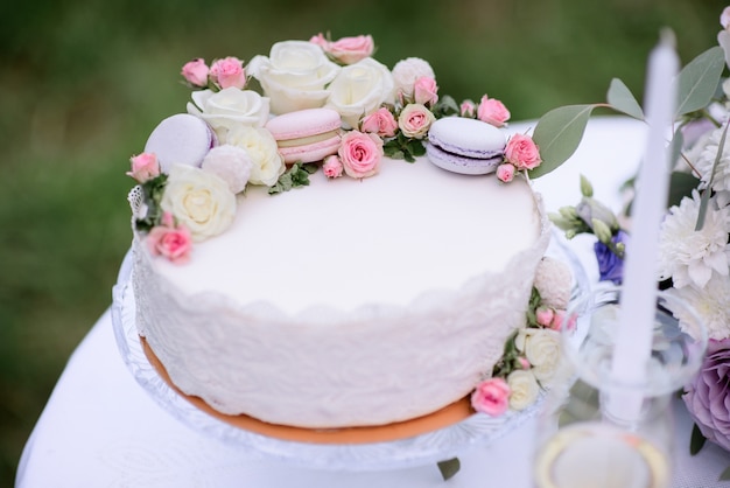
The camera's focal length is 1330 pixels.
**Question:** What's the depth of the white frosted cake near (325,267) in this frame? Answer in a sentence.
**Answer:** Measured from the camera, the white frosted cake near (325,267) is 74.8 cm away.

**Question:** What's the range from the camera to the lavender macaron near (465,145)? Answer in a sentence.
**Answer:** The estimated depth of the lavender macaron near (465,145) from the camera is 81.5 cm.

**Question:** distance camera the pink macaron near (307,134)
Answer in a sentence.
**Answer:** The z-distance from the camera to the pink macaron near (307,134) is 83.2 cm.

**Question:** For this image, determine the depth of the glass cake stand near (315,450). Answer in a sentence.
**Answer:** The image puts the glass cake stand near (315,450) at a depth of 73.6 cm.

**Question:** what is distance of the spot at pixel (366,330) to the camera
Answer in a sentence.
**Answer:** The depth at the spot at pixel (366,330) is 71.6 cm.

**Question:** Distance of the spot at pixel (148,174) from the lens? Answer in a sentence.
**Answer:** The depth of the spot at pixel (148,174) is 79.6 cm.

